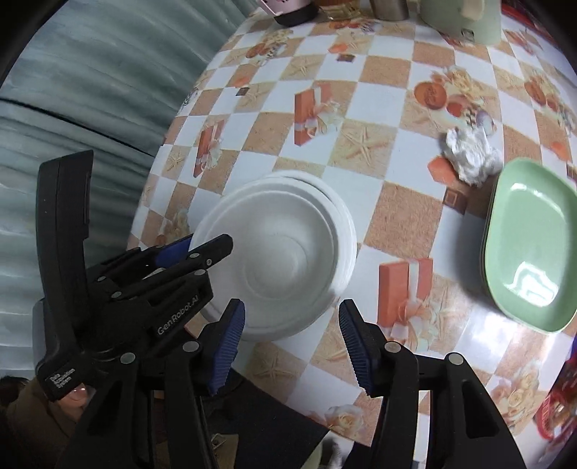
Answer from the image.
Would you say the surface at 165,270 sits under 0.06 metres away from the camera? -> no
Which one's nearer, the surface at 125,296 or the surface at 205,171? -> the surface at 125,296
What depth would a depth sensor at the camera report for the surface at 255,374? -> 0.229 metres
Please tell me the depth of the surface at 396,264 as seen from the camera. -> 0.184 metres
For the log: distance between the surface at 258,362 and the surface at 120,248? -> 0.781 metres
